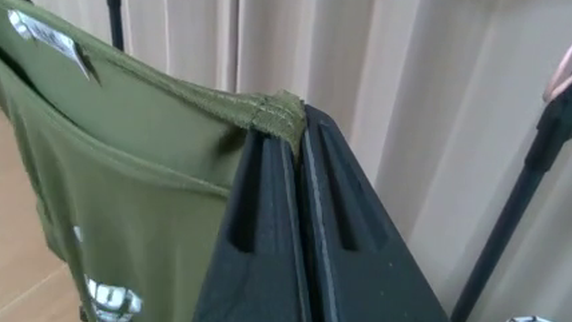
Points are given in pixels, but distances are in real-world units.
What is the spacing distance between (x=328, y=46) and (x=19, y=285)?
947mm

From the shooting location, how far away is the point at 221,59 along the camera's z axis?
3.196 feet

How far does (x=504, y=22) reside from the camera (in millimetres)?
658

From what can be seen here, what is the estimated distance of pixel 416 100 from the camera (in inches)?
31.71

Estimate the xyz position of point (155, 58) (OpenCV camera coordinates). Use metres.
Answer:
(-0.328, -0.260, 1.083)

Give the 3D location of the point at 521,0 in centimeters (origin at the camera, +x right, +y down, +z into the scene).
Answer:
(33.9, -23.1, 63.3)

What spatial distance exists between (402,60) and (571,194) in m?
0.359

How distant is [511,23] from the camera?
0.656 metres

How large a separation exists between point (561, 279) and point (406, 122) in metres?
0.418

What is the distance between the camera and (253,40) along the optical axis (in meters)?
0.875

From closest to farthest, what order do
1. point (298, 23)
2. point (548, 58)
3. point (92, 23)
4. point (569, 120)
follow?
point (569, 120)
point (548, 58)
point (298, 23)
point (92, 23)

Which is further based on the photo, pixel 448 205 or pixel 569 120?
pixel 448 205

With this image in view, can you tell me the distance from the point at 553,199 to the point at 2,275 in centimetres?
124.2

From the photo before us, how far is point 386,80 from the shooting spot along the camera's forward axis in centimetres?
82.1

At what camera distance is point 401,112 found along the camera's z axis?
2.750ft

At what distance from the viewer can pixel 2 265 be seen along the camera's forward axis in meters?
1.109

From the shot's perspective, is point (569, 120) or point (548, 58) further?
point (548, 58)

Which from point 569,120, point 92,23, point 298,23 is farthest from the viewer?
point 92,23

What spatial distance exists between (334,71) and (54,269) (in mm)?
874

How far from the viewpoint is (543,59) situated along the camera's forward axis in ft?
2.182

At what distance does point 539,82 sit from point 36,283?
46.00 inches

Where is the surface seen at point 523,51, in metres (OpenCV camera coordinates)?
(0.359, -0.166, 0.672)

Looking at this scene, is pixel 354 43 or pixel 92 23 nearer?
pixel 354 43
